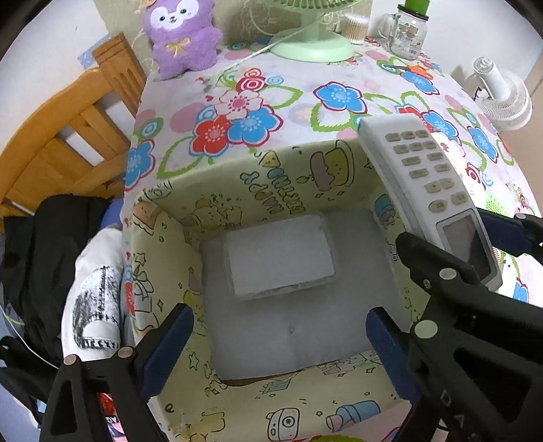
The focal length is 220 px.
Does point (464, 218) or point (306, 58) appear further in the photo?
point (306, 58)

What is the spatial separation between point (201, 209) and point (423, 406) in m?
0.162

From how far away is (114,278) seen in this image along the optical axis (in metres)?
0.357

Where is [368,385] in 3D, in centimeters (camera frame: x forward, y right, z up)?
(8.7, 5.2, -8.7)

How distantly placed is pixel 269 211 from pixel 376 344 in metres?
0.123

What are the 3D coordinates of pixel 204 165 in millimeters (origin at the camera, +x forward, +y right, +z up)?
(250, -78, 66)

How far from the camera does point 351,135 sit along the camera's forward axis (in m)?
0.253

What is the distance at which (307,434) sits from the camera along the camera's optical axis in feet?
0.225

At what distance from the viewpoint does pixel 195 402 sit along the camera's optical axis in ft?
0.321

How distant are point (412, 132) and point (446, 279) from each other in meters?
0.089

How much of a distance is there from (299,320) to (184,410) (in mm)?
119

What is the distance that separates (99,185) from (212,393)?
76.2cm

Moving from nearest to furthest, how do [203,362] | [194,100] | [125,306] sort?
[203,362], [194,100], [125,306]

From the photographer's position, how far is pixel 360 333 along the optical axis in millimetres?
165

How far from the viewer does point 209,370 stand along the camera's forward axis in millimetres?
136

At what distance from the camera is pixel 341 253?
192 millimetres

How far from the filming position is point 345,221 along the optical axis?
20.1cm

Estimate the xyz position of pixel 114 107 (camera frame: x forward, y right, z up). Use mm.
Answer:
(413, -402, 305)

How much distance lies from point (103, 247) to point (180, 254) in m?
0.391

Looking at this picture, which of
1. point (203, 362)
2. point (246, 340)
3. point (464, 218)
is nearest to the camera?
point (464, 218)

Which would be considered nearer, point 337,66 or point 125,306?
point 337,66

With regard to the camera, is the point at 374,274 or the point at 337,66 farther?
the point at 337,66

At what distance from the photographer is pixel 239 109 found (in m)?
0.285
